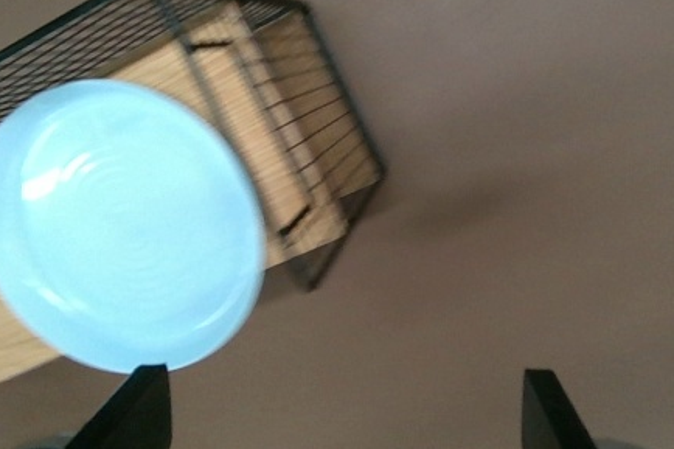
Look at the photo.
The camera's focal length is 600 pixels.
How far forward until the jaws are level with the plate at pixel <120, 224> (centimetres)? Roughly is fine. 15cm.
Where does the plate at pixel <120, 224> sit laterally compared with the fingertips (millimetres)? 130mm to the left.
